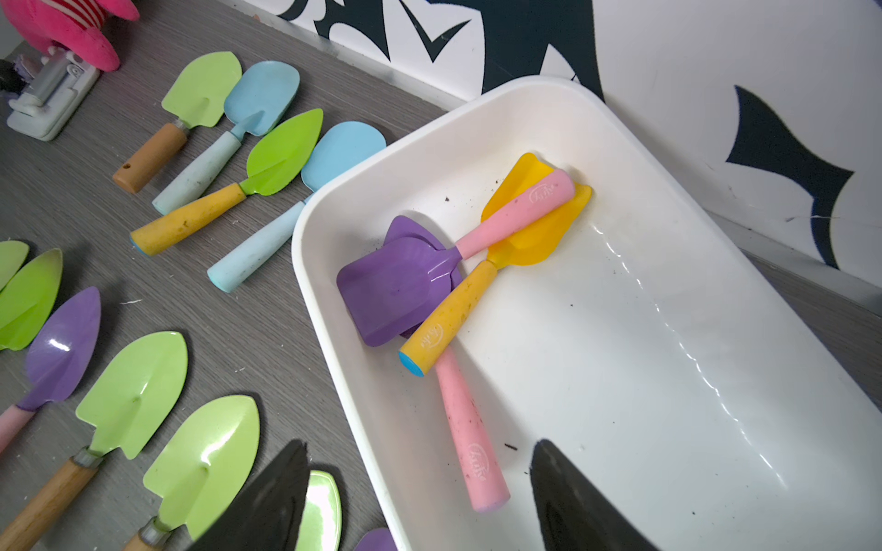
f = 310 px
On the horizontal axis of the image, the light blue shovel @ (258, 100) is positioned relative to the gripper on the left.
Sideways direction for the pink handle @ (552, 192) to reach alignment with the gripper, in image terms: left.
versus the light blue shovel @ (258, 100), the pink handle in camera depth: closer
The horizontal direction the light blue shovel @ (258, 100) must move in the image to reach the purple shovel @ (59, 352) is left.
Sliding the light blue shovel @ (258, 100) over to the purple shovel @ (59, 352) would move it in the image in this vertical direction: down.
